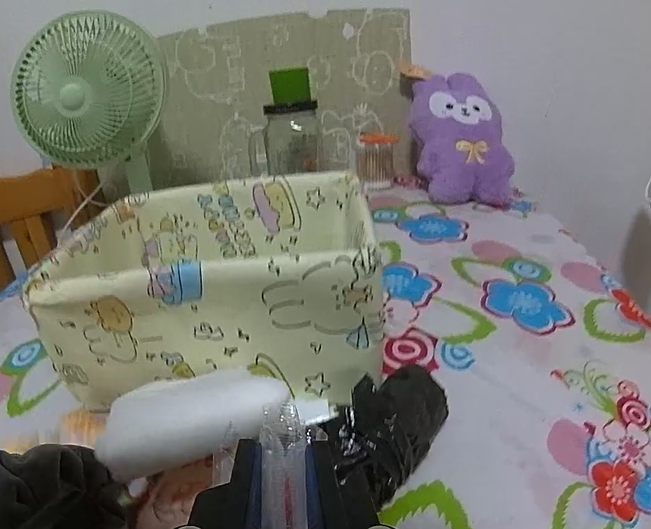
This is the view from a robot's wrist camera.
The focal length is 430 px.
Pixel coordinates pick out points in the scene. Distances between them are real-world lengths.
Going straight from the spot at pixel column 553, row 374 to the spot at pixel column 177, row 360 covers 23.8cm.
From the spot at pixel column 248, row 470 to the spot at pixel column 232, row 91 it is 66.8cm.
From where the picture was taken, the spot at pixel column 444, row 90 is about 58.7cm away.
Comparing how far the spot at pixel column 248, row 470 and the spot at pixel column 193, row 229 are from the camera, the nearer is the spot at pixel column 248, row 470.
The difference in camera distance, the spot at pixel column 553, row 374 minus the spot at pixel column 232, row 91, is -40.4cm.
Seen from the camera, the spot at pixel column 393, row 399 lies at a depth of 19.0cm.
